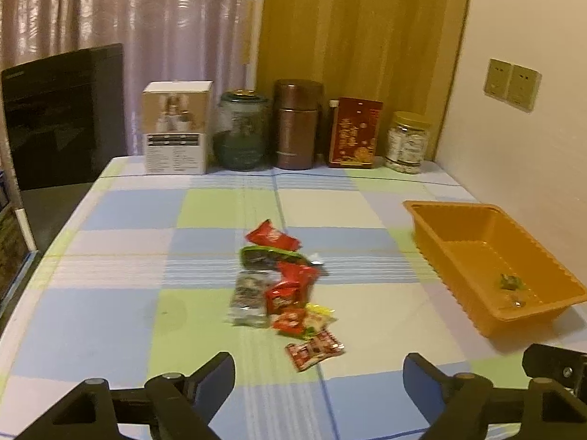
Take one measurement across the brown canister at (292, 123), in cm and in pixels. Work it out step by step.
Physical size ≈ 9.2 cm
Edges: (274, 122), (317, 126)
Size in the image = sqrt((317 - 274)^2 + (126 - 122)^2) = 43 px
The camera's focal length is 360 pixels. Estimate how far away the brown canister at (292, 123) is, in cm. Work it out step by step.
Depth = focal length * physical size / size in the image = 360 * 9.2 / 43 = 77.0 cm
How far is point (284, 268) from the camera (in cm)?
45.3
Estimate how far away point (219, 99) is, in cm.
65.9
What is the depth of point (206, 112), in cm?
61.8
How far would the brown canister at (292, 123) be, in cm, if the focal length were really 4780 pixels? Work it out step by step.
Depth = focal length * physical size / size in the image = 4780 * 9.2 / 43 = 1022.7 cm
